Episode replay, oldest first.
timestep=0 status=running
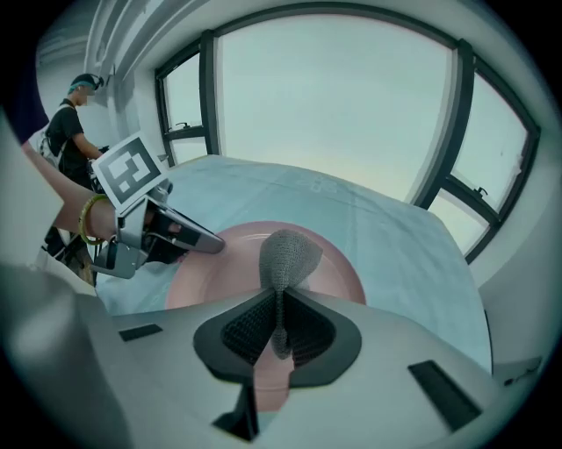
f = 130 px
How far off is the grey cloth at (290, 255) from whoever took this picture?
4.6 in
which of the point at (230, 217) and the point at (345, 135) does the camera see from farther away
the point at (345, 135)
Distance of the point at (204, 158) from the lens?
27.3 in
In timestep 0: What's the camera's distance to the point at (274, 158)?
37.7 in
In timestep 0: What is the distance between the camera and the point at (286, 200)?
14.3 in
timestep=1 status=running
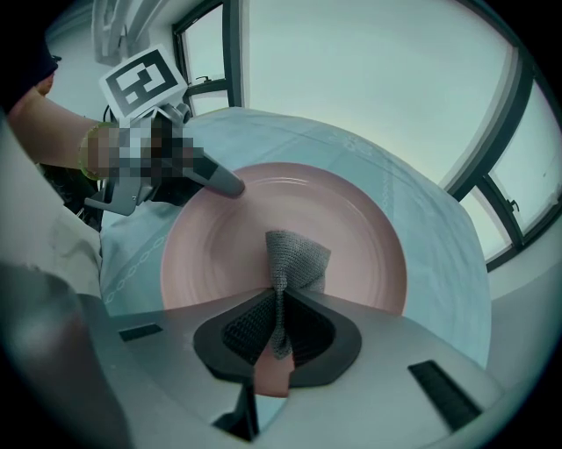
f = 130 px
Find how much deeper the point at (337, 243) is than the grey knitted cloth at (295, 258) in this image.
1.4 in
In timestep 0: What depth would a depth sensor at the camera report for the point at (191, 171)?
20.5 in
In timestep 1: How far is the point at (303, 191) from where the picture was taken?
7.5 in
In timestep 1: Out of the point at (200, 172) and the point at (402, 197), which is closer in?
the point at (200, 172)
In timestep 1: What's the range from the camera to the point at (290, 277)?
4.4 in
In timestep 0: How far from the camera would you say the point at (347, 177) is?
32.0 in
